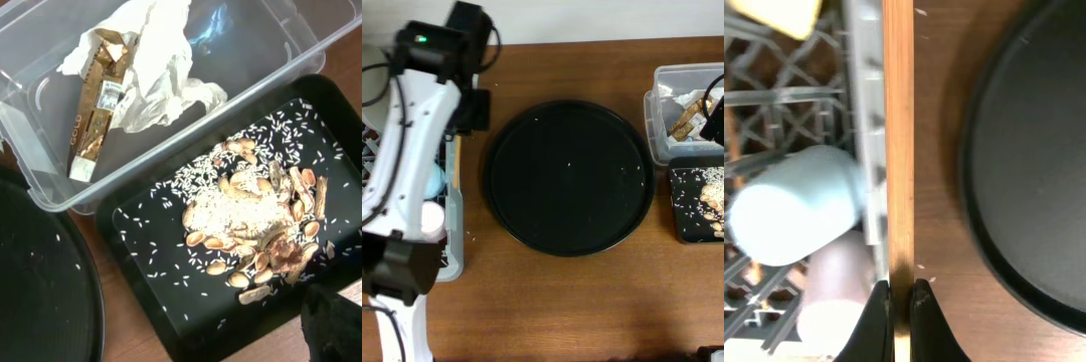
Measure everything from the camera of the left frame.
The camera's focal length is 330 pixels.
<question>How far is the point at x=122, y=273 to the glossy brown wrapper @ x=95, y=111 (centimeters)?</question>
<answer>17.7 cm</answer>
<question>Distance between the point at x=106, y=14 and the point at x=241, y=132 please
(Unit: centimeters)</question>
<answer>19.7 cm</answer>
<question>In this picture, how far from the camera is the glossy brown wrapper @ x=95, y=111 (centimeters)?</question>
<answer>33.5 cm</answer>
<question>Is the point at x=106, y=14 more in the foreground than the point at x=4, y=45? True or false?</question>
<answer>False</answer>
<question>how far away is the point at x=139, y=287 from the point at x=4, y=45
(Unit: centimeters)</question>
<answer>27.8 cm</answer>
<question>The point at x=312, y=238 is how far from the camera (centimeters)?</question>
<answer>34.7 cm</answer>
